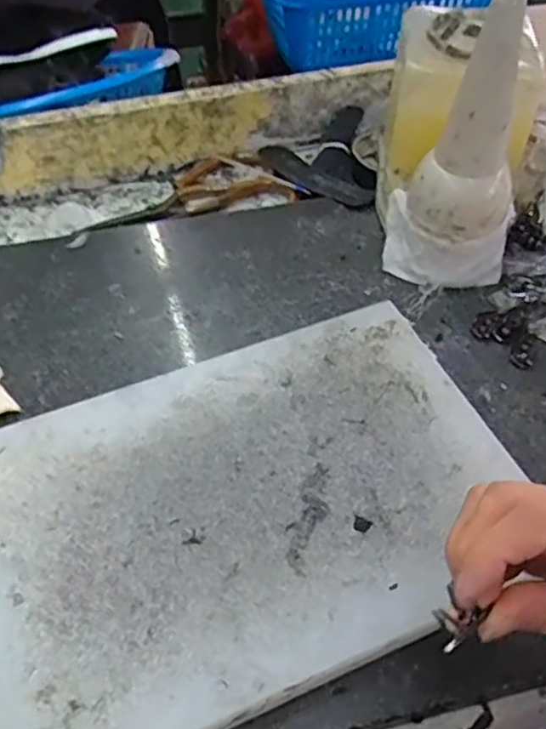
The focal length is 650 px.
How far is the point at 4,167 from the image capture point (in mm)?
585

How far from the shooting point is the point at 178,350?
45.1 cm

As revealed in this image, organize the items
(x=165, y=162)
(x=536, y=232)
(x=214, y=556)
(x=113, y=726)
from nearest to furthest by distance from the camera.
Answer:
(x=113, y=726), (x=214, y=556), (x=536, y=232), (x=165, y=162)

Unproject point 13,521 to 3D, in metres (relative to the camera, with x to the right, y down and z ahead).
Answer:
(-0.137, 0.083, 0.342)

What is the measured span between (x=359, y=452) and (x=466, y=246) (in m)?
0.19

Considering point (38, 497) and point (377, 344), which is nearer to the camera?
point (38, 497)

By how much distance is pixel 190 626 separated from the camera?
1.002 ft

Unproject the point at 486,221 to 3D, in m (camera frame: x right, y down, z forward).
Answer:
(0.148, -0.099, 0.453)

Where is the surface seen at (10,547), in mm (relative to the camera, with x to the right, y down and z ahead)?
(-135, 94, 333)

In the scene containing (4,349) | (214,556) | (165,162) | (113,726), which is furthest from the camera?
(165,162)

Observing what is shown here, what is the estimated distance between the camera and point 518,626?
0.24 metres

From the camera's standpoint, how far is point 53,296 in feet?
1.59

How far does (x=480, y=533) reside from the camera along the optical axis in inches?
9.38

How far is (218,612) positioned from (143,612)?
1.43 inches

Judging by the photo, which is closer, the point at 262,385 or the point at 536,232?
the point at 262,385

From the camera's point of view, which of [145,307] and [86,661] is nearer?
[86,661]

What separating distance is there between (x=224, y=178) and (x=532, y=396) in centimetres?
35.6

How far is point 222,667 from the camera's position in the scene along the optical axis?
29.4 centimetres

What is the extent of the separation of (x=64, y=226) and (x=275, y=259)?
0.20 metres

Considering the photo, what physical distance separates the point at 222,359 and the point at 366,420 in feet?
0.33

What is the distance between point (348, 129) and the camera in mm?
653

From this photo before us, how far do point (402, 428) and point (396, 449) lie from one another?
15 millimetres

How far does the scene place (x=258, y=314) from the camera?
47.4 cm
